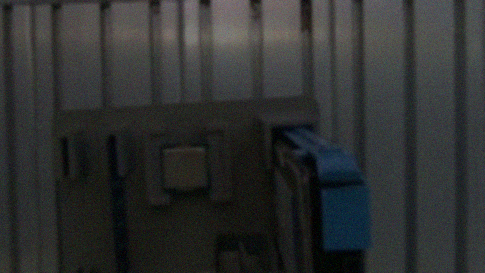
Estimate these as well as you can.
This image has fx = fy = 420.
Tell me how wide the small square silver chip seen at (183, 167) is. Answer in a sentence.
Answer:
The small square silver chip seen at (183, 167) has a width of 1.3 inches.
